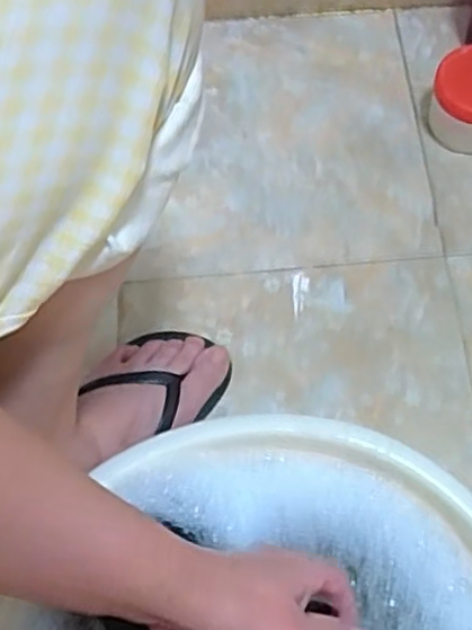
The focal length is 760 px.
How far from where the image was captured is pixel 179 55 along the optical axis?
0.322 m

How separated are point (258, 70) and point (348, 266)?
24.2cm

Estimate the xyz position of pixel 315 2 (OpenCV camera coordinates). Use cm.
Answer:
(8.6, -33.3, 79.4)

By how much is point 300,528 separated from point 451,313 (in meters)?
0.263

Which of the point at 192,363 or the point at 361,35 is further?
the point at 361,35

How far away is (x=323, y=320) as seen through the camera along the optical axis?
26.10 inches

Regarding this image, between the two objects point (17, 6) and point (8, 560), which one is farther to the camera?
point (8, 560)

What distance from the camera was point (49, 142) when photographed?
0.299 m

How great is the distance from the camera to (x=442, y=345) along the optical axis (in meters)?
0.649

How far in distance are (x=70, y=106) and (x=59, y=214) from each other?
0.046 meters

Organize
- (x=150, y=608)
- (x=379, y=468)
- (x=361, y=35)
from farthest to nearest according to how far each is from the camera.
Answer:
(x=361, y=35) → (x=379, y=468) → (x=150, y=608)

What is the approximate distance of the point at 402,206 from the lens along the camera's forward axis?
70.5 centimetres

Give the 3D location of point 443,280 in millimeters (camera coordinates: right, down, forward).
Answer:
(188, -32, 670)

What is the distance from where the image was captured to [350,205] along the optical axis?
0.709m

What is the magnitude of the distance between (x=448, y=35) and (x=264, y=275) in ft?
1.138

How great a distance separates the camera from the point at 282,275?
68.0 centimetres

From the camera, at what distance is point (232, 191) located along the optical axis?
721 mm

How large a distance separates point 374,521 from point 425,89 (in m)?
0.465

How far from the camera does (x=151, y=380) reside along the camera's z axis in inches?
24.02

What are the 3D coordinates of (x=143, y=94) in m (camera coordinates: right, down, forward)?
(-0.037, -0.090, 0.309)

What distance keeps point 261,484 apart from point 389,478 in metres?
0.082

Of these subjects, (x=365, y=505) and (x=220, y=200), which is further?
(x=220, y=200)

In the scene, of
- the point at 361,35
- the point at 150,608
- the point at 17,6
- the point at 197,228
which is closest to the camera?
the point at 17,6
